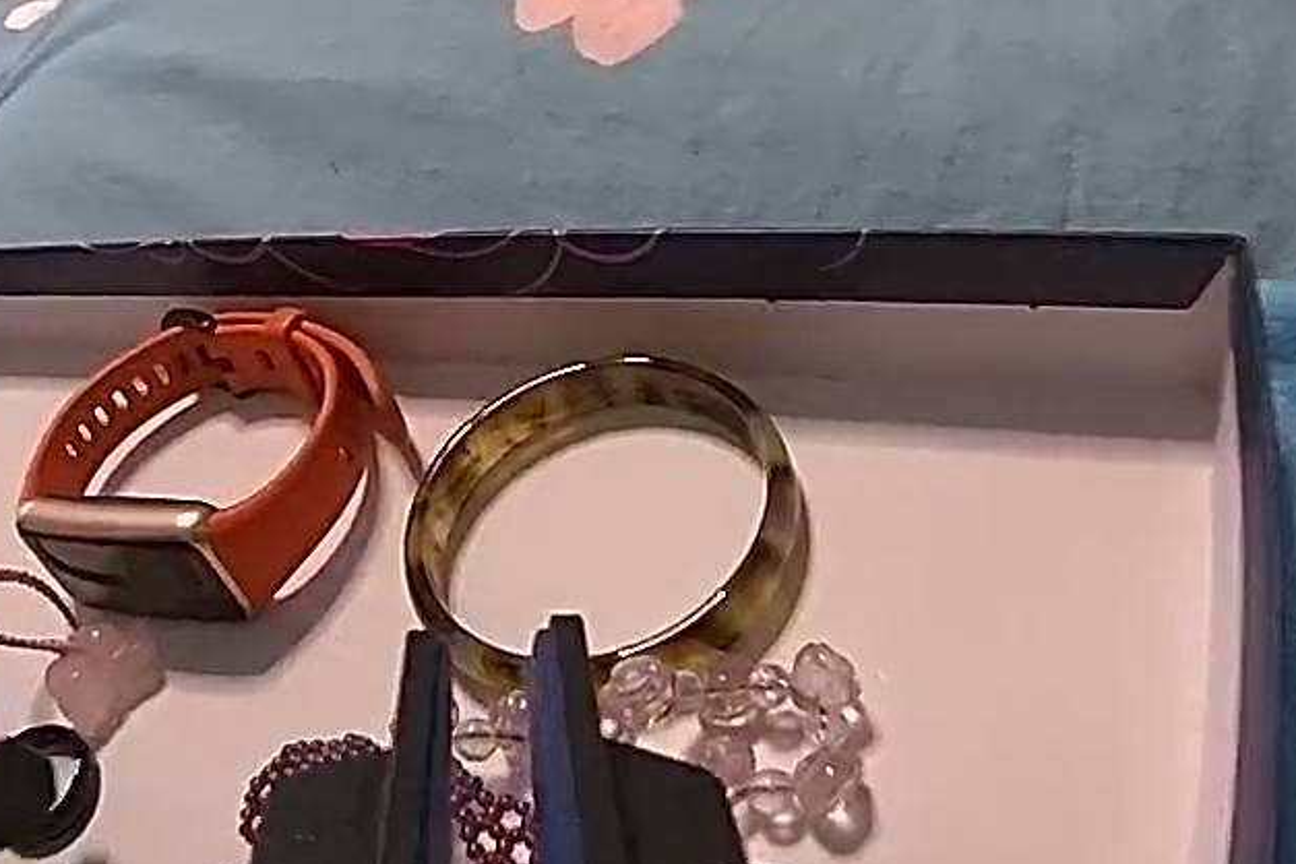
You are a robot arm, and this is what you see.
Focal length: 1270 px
Prompt: Rotating the image by a half turn, which half holds the pink charm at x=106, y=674, right or left?
Response: Right.

Prompt: For the longest reach from an image edge to the orange watch, should the arm enter from the left or right edge?
Response: Right.

